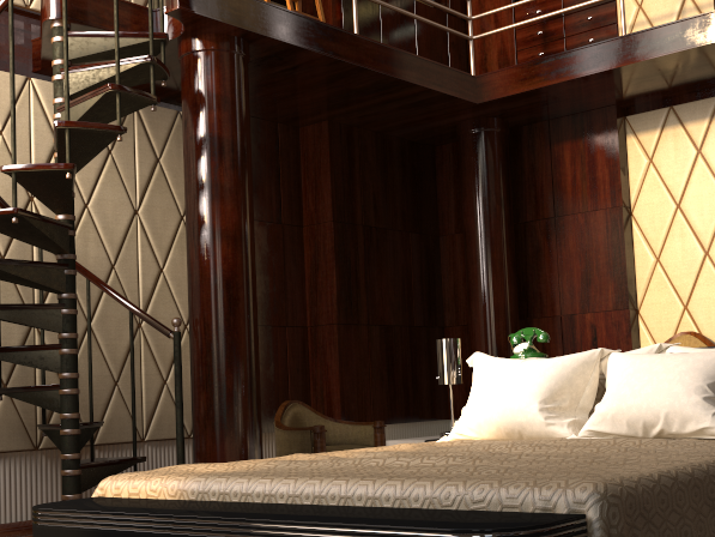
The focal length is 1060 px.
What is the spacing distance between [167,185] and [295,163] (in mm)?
1006

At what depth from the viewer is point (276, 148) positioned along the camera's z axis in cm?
636

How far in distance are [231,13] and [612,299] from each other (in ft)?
9.32

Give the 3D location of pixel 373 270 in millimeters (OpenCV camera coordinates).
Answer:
(97, 12, 6530)

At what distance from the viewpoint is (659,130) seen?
244 inches

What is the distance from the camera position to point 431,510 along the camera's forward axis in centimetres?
197

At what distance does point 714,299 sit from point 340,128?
2.40 meters

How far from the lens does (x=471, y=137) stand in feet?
21.3

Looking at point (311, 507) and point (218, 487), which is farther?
point (218, 487)

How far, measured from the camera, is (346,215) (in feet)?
21.0

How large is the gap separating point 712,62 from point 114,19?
3.08 metres

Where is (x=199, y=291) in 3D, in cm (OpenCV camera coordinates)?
(-70, 10, 472)

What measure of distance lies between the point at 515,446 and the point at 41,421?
2917mm

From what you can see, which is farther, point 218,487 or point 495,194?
point 495,194

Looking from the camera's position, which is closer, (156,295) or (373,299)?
(156,295)

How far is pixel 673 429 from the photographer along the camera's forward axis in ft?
9.50

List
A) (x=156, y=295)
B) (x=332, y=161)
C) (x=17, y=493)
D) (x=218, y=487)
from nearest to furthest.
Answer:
(x=218, y=487), (x=17, y=493), (x=156, y=295), (x=332, y=161)

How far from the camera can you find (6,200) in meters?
4.98

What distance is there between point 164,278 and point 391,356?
161cm

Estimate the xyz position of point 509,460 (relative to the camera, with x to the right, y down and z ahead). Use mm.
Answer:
(338, 428, 2339)

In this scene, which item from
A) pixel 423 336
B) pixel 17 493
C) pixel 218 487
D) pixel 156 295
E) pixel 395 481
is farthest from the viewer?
pixel 423 336

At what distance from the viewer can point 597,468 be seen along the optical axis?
82.8 inches

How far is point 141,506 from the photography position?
7.74 feet
